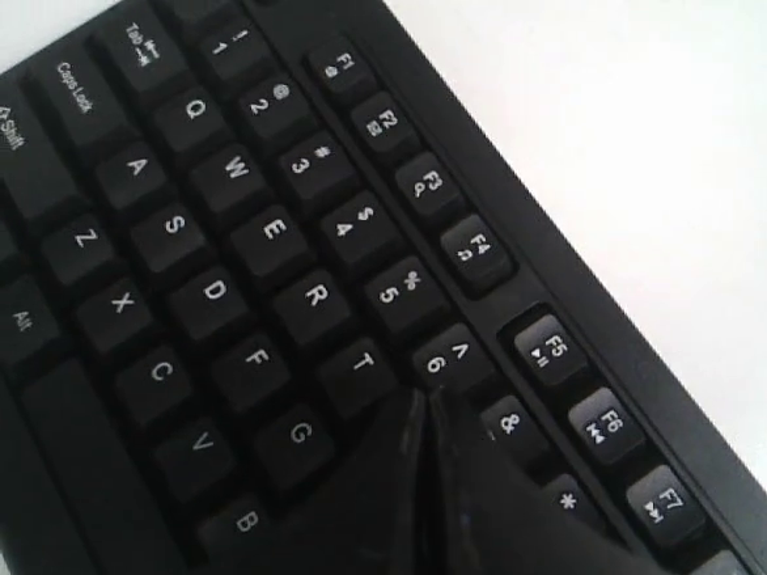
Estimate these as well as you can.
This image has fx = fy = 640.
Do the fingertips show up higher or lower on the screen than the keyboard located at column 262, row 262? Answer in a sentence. The fingertips are lower in the picture.
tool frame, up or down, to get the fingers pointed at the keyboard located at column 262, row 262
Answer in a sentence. For pointing at the keyboard located at column 262, row 262, the required vertical shift in the gripper frame is up.
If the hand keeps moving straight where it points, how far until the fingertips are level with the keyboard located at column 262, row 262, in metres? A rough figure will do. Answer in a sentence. The along-axis distance from the fingertips to the keyboard located at column 262, row 262 works out to 0.04 m.
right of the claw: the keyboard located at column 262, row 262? no
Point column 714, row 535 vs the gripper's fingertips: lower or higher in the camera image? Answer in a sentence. Point column 714, row 535 is lower in the camera image.
